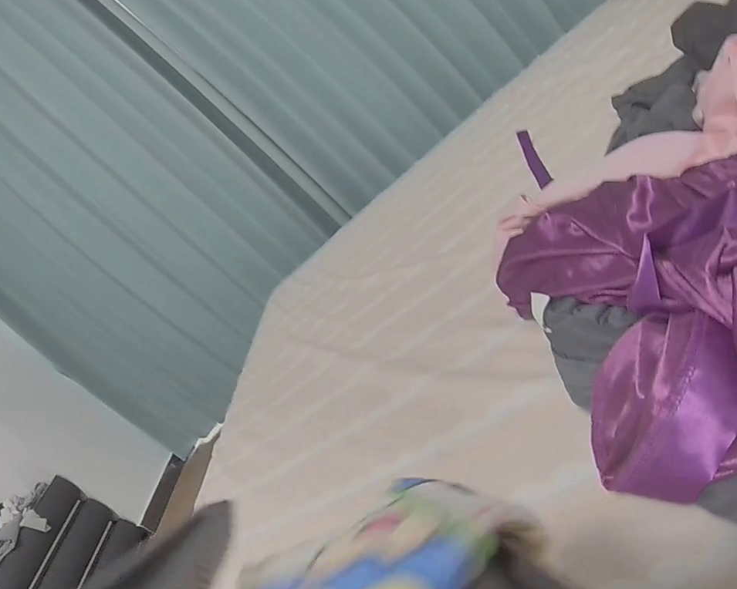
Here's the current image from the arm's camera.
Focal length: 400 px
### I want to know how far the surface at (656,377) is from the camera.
In camera coordinates, the surface at (656,377) has a depth of 16.2 centimeters.

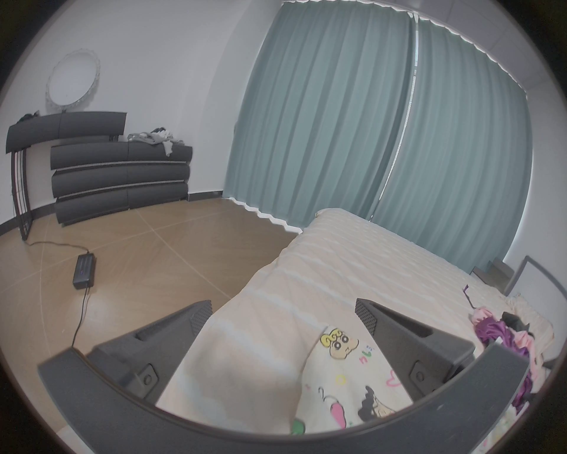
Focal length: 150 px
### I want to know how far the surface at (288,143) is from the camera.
In camera coordinates, the surface at (288,143) has a depth of 133.8 centimeters.

